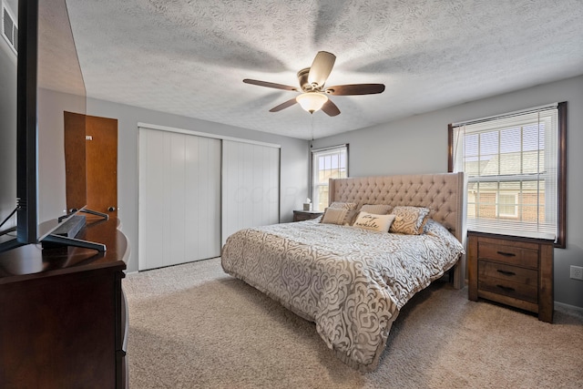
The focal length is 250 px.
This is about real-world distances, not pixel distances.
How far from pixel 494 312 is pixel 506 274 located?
1.28 feet

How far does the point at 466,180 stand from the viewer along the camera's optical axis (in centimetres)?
312

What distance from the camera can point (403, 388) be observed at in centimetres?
148

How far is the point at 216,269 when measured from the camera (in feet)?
12.2

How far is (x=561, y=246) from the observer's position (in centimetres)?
254

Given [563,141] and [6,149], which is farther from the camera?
[563,141]

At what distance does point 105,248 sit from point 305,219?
159 inches

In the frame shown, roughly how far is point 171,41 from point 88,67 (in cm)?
108

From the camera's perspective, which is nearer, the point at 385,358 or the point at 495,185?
the point at 385,358

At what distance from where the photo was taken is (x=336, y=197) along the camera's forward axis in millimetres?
4680

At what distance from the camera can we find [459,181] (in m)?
3.09

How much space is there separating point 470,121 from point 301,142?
10.1 ft

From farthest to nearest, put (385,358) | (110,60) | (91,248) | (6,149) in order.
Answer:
(110,60) → (385,358) → (6,149) → (91,248)

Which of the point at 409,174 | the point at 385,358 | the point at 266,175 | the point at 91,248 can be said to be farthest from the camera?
the point at 266,175

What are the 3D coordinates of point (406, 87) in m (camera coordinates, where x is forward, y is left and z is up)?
(2.77, -1.29, 1.19)

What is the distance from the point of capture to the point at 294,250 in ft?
7.30

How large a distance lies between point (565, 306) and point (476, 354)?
161cm

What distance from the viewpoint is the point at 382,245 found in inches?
88.6

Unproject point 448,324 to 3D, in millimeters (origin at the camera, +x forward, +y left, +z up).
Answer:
(2191, -1387, -1150)

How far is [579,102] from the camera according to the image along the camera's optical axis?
2463mm

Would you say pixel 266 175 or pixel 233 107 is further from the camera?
pixel 266 175

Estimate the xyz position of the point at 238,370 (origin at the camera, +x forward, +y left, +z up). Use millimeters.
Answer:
(1643, 353, -1163)

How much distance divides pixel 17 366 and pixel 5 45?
1376 mm
